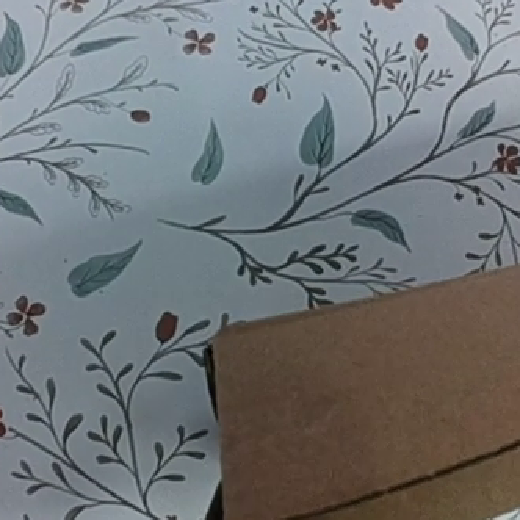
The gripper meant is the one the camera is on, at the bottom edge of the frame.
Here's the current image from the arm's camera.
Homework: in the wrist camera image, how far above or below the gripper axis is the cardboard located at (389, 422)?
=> Up by 2.7 cm
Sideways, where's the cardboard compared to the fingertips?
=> Right by 2.2 cm
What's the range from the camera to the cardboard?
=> About 7.7 cm
